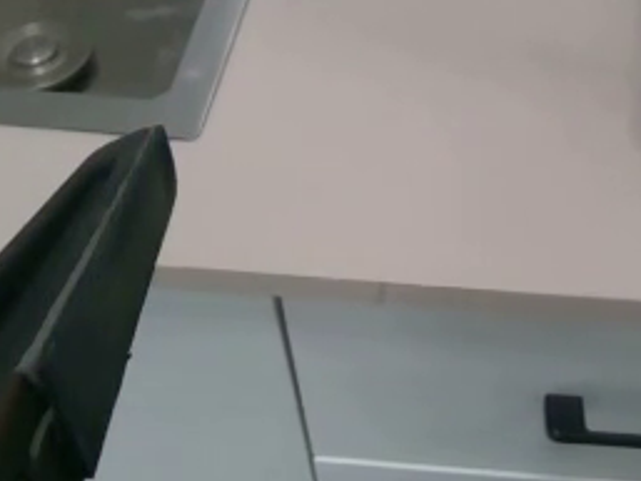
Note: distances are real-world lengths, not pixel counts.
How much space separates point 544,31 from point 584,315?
0.496 feet

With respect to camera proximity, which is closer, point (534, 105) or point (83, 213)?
point (83, 213)

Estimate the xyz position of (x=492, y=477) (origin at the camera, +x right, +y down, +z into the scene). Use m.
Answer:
(0.110, 0.150, 0.512)

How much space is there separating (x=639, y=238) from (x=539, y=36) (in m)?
0.12

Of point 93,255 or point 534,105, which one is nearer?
point 93,255

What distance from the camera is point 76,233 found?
0.335ft

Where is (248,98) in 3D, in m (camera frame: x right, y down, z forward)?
(-0.032, -0.066, 0.381)

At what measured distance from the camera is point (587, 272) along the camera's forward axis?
32.1 cm

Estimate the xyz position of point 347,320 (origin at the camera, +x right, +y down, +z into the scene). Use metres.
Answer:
(0.013, 0.034, 0.354)

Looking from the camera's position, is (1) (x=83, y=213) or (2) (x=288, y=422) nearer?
(1) (x=83, y=213)

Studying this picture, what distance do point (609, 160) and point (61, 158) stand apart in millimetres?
240

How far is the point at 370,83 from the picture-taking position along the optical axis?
0.38 metres

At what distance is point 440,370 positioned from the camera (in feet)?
1.27

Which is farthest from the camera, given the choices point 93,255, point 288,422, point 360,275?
point 288,422

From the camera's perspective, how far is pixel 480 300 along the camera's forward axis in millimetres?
325

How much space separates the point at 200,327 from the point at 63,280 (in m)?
0.29

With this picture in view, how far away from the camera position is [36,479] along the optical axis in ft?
0.28

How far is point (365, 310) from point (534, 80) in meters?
0.14

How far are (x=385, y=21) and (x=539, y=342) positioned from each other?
174 millimetres

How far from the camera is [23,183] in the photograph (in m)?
0.36

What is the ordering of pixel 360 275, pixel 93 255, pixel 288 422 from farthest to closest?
pixel 288 422 > pixel 360 275 > pixel 93 255

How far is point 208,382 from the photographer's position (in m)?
0.43

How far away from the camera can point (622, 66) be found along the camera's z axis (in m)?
0.38
